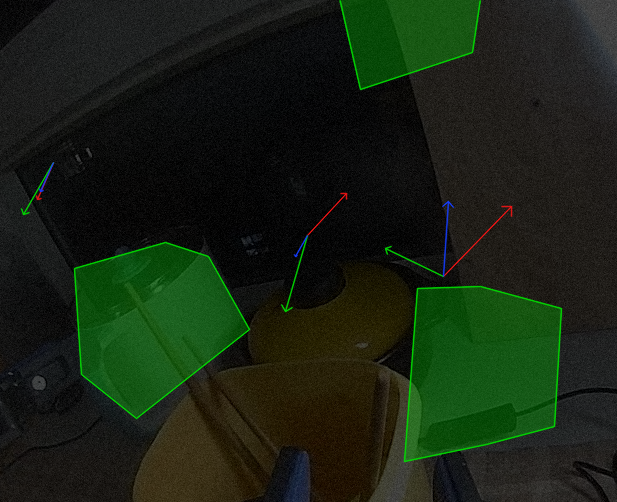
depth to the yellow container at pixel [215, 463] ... 274 millimetres
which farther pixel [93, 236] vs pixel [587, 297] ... pixel [93, 236]
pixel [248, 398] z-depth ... 282 millimetres
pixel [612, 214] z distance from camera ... 340 millimetres
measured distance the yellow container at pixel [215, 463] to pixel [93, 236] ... 531 millimetres
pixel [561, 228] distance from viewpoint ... 361 millimetres
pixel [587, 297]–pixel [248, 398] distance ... 296 millimetres
